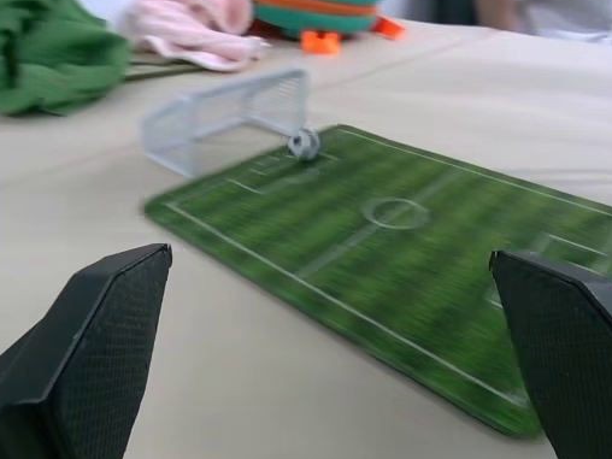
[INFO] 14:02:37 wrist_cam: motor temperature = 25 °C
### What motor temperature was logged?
The logged motor temperature was 25 °C.

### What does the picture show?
A green mat marked like a soccer pitch lies on a pale surface with a small white goal and a ball at its far end, cloths and a colourful object behind, and two dark gripper fingers in front.

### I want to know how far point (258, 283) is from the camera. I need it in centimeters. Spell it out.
twenty-three centimetres

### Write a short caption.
A miniature soccer pitch with a goal and ball, seen between gripper fingers.

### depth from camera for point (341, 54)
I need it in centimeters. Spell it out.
sixty-six centimetres

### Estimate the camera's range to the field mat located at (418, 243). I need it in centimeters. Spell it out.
twenty-six centimetres

